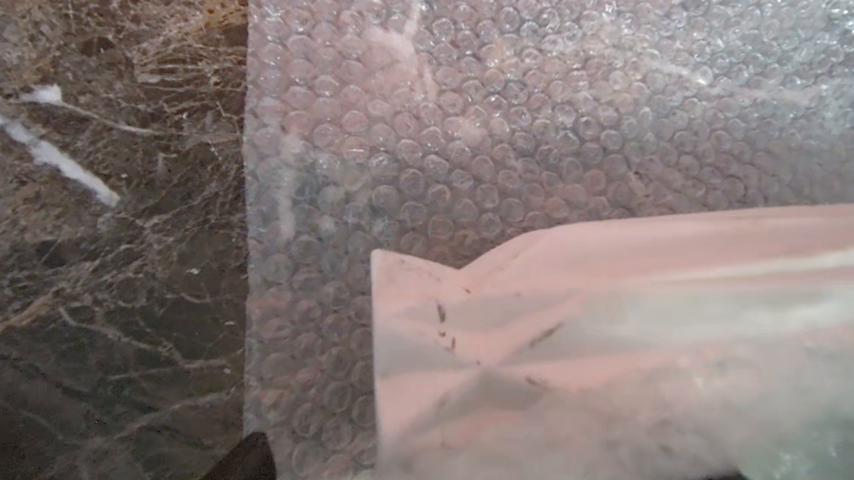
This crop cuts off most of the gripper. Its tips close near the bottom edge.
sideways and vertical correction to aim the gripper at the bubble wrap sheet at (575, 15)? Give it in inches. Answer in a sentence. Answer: Move the gripper 1.8 inches right and 2.6 inches up.
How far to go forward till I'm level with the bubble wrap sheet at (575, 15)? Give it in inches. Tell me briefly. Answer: The bubble wrap sheet at (575, 15): 5.7 inches.
